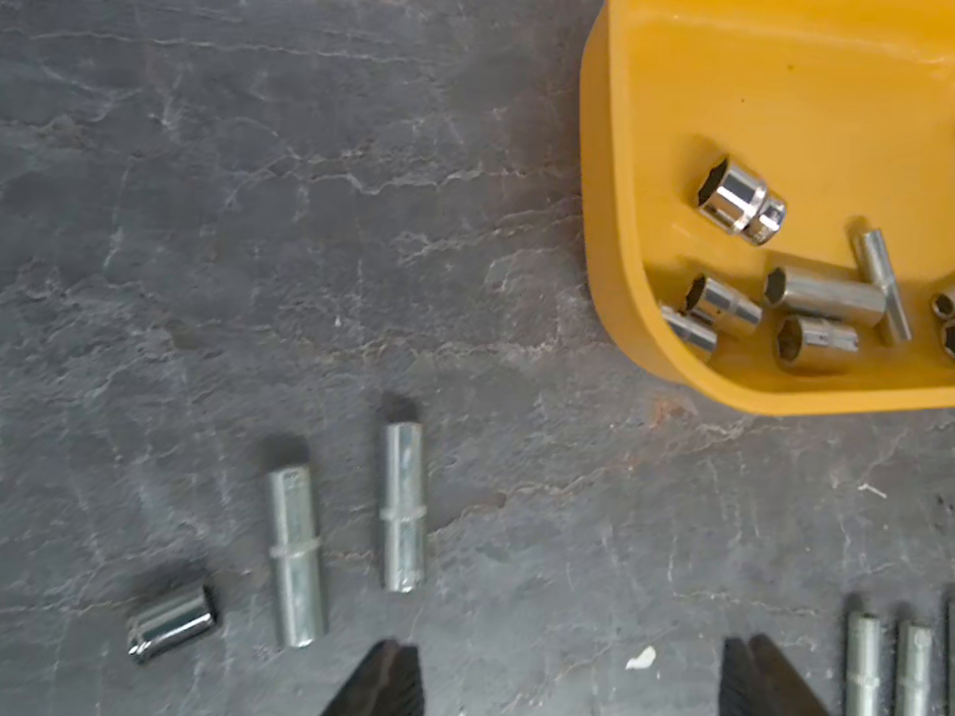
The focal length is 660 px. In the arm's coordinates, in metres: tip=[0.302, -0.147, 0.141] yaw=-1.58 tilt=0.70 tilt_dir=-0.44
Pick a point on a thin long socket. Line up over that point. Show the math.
Thin long socket: at (400, 515)
Where the gripper would land: (436, 517)
Gap right in the image ≈ -0.013 m
Gap up in the image ≈ 0.003 m
Image right, in the arm's axes = (cos(yaw), sin(yaw)) = (cos(-1.58), sin(-1.58)) = (-0.009, -1.000)
Image up, in the arm's axes = (-sin(yaw), cos(yaw)) = (1.000, -0.009)
Move = gap right × image right + gap up × image up = -0.013 × (-0.009, -1.000) + 0.003 × (1.000, -0.009) = (0.003, 0.013) m
Target = tip + move = (0.302, -0.147) + (0.003, 0.013) = (0.305, -0.134) m
Distance to move = √(0.003² + 0.013²) = 0.013 m
Lined up already (within 0.02 m)? 0.013 < 0.02, so yes
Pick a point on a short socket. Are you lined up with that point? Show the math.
Short socket: at (717, 305)
Where the gripper would land: (436, 517)
Gap right in the image ≈ 0.097 m
Gap up in the image ≈ 0.068 m
Image right, in the arm's axes = (cos(yaw), sin(yaw)) = (cos(-1.58), sin(-1.58)) = (-0.009, -1.000)
Image up, in the arm's axes = (-sin(yaw), cos(yaw)) = (1.000, -0.009)
Move = gap right × image right + gap up × image up = 0.097 × (-0.009, -1.000) + 0.068 × (1.000, -0.009) = (0.067, -0.098) m
Target = tip + move = (0.302, -0.147) + (0.067, -0.098) = (0.369, -0.245) m
Distance to move = √(0.067² + (-0.098)²) = 0.119 m
Lined up (within 0.02 m)? 0.119 ≥ 0.02, so no
